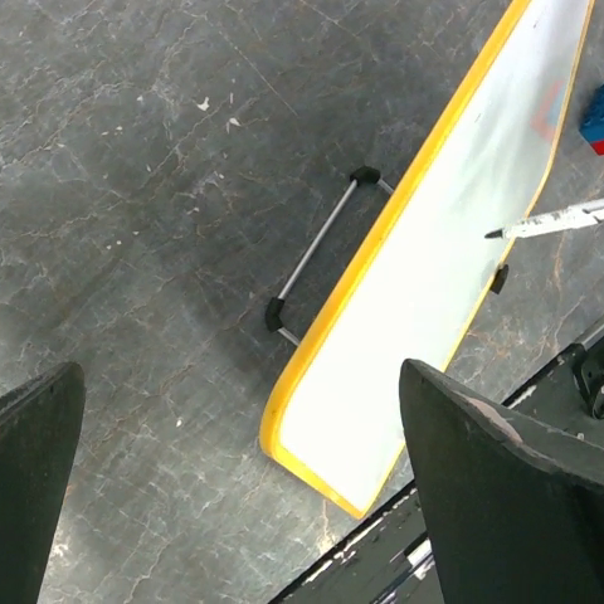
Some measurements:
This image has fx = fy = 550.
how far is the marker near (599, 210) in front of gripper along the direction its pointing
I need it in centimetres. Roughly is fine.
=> Close to 9 cm.
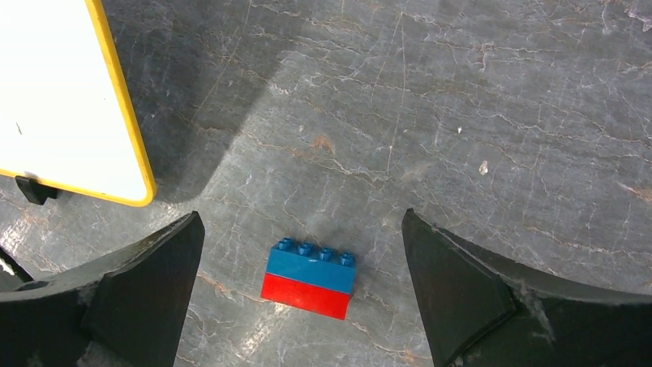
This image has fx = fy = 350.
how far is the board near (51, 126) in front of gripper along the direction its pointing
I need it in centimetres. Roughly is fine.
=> Close to 10 cm.
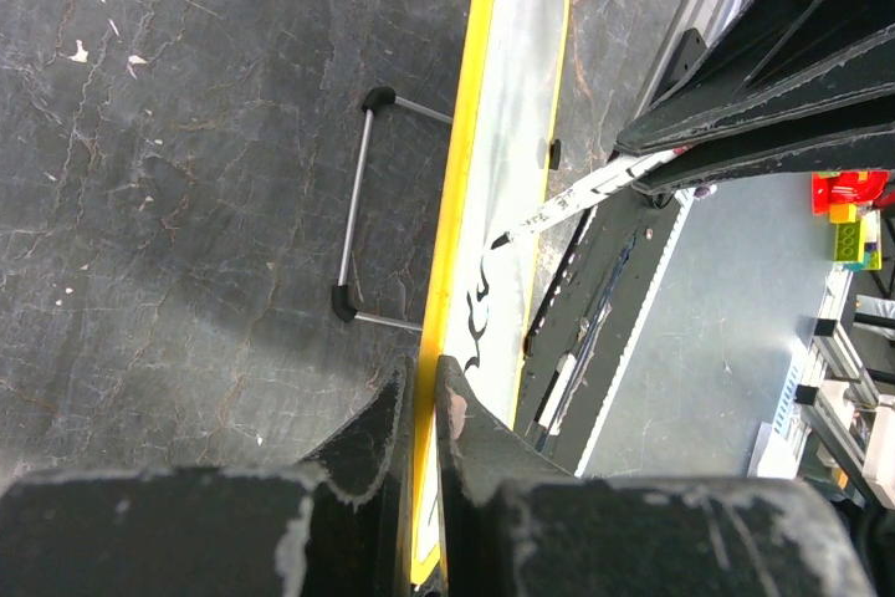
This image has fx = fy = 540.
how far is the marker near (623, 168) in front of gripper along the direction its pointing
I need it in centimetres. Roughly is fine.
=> Close to 7 cm.
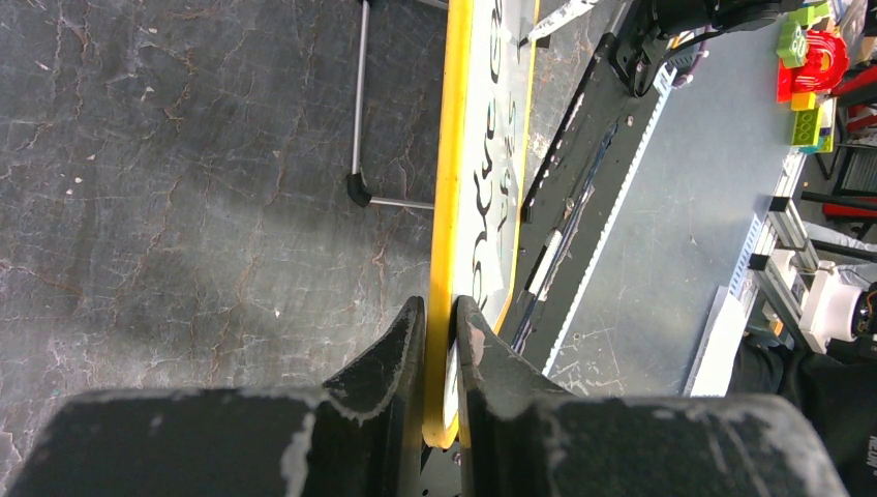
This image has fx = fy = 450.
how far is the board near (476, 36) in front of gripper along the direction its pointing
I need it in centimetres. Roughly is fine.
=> Close to 4 cm.
